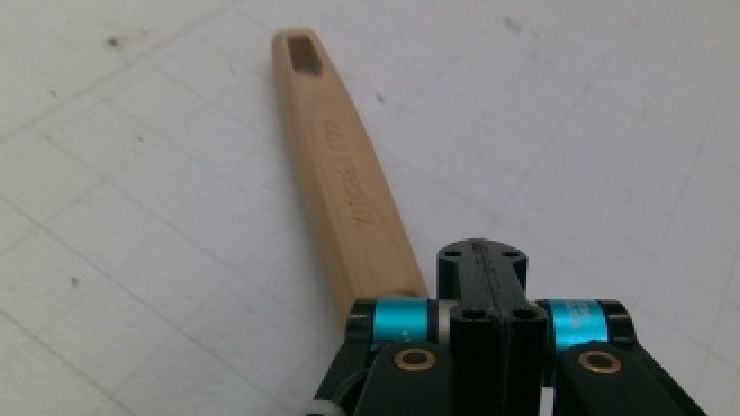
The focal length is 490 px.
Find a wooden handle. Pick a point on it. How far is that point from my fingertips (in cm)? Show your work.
Where the fingertips would meet: at (474, 286), depth ≈ 11.2 cm
Wooden handle: at (372, 266), depth ≈ 11.1 cm
Ahead = object depth − fingertip depth = 11.1 − 11.2 = -0.1 cm
Right of the fingertips ≈ -2.3 cm
Down from the fingertips ≈ -0.5 cm
Total distance = √(ahead² + right² + down²) = √((-0.1)² + (-2.3)² + (-0.5)²) = 2.4 cm
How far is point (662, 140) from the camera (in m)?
0.180
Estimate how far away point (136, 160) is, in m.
0.135
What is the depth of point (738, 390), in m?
0.132
